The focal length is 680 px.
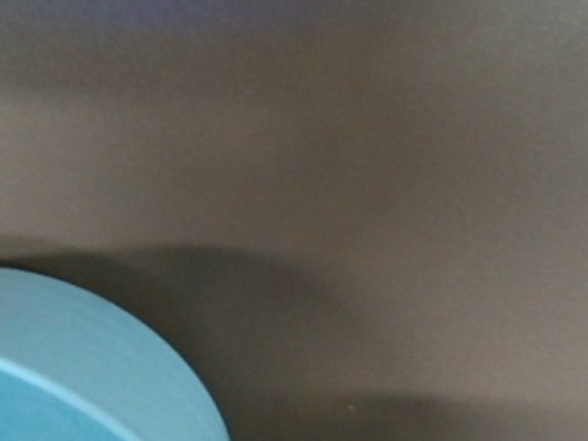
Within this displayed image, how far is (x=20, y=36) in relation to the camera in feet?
0.413

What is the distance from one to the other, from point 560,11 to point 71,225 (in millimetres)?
99

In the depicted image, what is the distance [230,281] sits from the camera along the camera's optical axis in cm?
14.2

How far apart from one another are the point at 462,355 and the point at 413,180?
4.0 centimetres

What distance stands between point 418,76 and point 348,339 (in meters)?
0.055

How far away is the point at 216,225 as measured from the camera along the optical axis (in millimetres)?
137

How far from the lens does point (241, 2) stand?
12.2 cm

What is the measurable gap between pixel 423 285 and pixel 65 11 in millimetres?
85

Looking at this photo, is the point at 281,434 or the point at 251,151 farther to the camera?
the point at 281,434

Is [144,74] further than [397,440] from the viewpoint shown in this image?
No

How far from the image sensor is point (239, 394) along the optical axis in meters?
0.151

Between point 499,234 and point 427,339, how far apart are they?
0.087 ft

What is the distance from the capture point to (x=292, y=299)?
0.142m

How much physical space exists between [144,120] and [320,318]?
0.176 ft

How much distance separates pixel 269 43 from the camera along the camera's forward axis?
124 mm

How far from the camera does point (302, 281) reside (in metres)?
0.140

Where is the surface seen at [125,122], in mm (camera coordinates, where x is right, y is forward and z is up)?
(-32, 130, 18)

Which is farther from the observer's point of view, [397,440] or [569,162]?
[397,440]

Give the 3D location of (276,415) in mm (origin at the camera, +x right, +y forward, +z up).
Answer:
(-4, 152, -45)

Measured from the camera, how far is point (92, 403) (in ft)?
0.345

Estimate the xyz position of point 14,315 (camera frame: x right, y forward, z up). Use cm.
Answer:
(-5.0, 11.9, -1.7)
